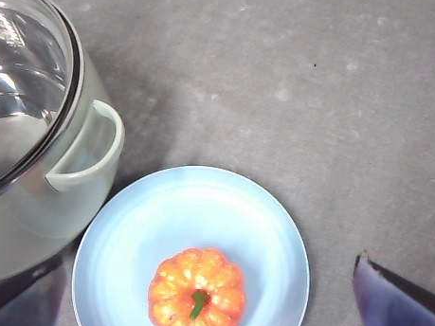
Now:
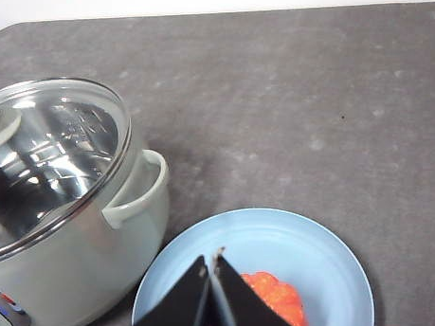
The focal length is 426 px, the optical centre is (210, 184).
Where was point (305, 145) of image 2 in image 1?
[271, 93]
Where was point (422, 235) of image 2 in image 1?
[365, 215]
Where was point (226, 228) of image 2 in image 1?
[177, 182]
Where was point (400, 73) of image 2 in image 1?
[383, 21]
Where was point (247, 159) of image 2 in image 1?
[208, 99]
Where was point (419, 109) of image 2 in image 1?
[392, 71]
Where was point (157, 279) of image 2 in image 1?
[101, 229]
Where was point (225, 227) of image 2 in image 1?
[176, 181]
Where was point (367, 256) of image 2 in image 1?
[310, 229]
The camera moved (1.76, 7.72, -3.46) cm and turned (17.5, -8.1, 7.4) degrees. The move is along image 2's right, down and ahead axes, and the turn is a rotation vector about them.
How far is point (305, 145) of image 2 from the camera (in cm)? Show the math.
Same point in image 1: (271, 93)
Lens distortion: small
Corrected for the turn = (271, 93) rotated by (-17.5, 8.1, -7.4) degrees = (328, 213)
Disparity in y = 213 - 145 = 68 px
Pixels from centre = 213 - 184 = 29 px
Depth = (focal length × move down - pixels from centre × move ahead) / disparity = (426 × 7.72 - 29 × (-3.46)) / 68 = (3288.72 - (-100.34)) / 68 = 3389.06 / 68 = 49.8 cm
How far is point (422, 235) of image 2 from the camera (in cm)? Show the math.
Same point in image 1: (365, 215)
Lens distortion: small
Corrected for the turn = (365, 215) rotated by (-17.5, 8.1, -7.4) degrees = (464, 332)
Disparity in y = 332 - 235 = 97 px
Pixels from centre = 332 - 184 = 148 px
Depth = (focal length × move down - pixels from centre × move ahead) / disparity = (426 × 7.72 - 148 × (-3.46)) / 97 = (3288.72 - (-512.08)) / 97 = 3800.8 / 97 = 39.2 cm
